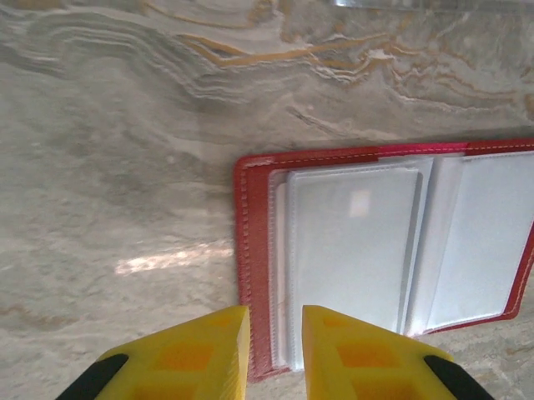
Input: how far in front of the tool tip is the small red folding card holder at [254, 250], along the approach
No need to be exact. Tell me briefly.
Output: 4 cm ahead.
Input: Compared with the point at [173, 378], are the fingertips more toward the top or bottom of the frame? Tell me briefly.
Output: The fingertips are closer to the top edge than the point at [173, 378].
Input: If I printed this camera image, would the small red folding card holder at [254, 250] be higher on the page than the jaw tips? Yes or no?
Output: Yes.
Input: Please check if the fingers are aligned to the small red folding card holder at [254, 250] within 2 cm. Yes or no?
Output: yes
